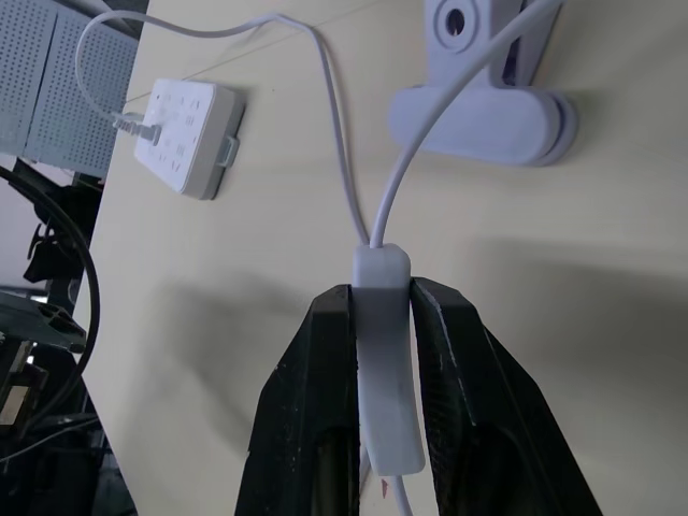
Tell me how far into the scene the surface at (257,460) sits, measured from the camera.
Approx. 2.4 inches.

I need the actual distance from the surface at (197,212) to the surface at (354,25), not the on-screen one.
Approx. 7.8 inches.

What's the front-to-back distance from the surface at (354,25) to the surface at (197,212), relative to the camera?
Approx. 4.8 inches.

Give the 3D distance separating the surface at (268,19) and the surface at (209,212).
Approx. 6.0 inches.

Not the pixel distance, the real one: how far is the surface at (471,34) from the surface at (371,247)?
Approx. 3.3 inches.

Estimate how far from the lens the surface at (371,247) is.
Approx. 3.9 inches.

